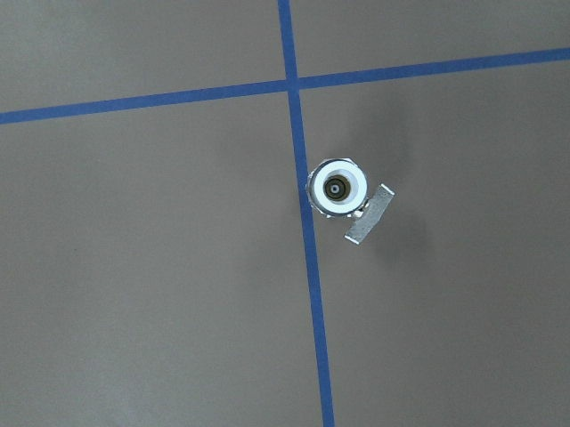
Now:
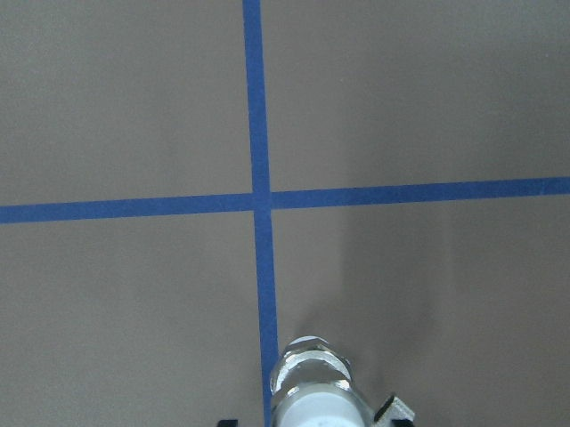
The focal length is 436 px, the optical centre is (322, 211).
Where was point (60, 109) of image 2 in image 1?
[187, 28]
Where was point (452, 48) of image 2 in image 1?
out of view
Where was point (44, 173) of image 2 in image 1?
[178, 71]
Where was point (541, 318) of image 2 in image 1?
[516, 162]
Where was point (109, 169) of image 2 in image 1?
[221, 67]
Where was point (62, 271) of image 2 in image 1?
[192, 136]
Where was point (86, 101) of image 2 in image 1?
[204, 22]
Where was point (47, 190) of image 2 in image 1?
[180, 82]
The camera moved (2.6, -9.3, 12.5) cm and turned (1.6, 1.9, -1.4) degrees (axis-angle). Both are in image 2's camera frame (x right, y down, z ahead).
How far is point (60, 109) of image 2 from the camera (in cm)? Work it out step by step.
In image 1: (187, 28)
Lens distortion: small
Without the rotation = (187, 28) rotated by (-1.6, -1.9, 1.4) degrees = (177, 37)
Shift in x = 177 - 60 = 117 px
Pixels from centre = 177 - 322 = -145 px
Depth = (focal length × move right - pixels from centre × move ahead) / shift = (436 × 2.6 - (-145) × 12.5) / 117 = (1133.6 - (-1812.5)) / 117 = 2946.1 / 117 = 25.2 cm
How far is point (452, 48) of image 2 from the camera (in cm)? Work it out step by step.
In image 1: out of view, so can't triangulate
Estimated depth ≈ 25.7 cm
